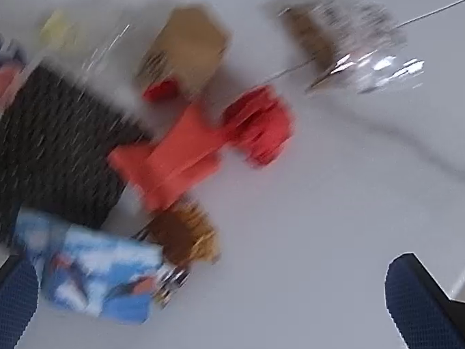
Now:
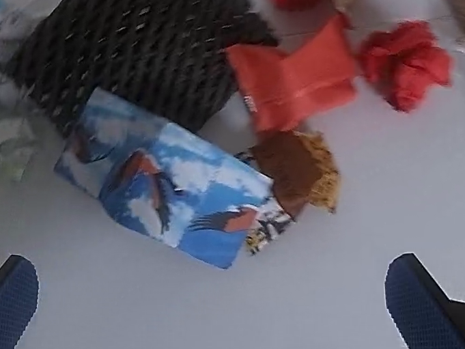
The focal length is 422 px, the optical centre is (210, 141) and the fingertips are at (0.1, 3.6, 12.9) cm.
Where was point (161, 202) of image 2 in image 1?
[78, 285]
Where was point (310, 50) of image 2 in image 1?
[173, 139]
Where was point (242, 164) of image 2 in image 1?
[135, 243]
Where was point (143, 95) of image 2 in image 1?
[55, 206]
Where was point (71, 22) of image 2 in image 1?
out of view
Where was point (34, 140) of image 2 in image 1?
out of view
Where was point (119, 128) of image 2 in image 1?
[42, 235]
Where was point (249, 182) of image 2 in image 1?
[143, 255]
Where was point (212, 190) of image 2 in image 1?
[113, 268]
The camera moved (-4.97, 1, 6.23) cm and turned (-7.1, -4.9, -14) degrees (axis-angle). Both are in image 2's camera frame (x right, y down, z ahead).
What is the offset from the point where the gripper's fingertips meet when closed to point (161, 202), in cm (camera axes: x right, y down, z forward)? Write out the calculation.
In image 1: (78, 285)
Lens distortion: too large to triangulate
Depth by eye ≈ 17.9 cm
Right of the camera = (x - centre x) * depth / focal length = (161 - 210) * 17.9 / 422 = -2.1 cm
Down from the camera = (y - centre y) * depth / focal length = (202 - 141) * 17.9 / 422 = 2.6 cm
From the fingertips = (right, down, depth) - fingertips = (-2.1, 2.6, 17.9) - (0.1, 3.6, 12.9) = (-2.2, -1.0, 5.0) cm
Is that point where the fingertips would close? no
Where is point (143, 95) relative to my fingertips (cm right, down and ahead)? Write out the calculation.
In image 1: (55, 206)
Lens distortion: too large to triangulate
Depth by eye ≈ 21.7 cm
Right of the camera = (x - centre x) * depth / focal length = (143 - 210) * 21.7 / 422 = -3.4 cm
Down from the camera = (y - centre y) * depth / focal length = (95 - 141) * 21.7 / 422 = -2.4 cm
From the fingertips = (right, down, depth) - fingertips = (-3.4, -2.4, 21.7) - (0.1, 3.6, 12.9) = (-3.5, -6.0, 8.8) cm
Is that point where the fingertips would close? no
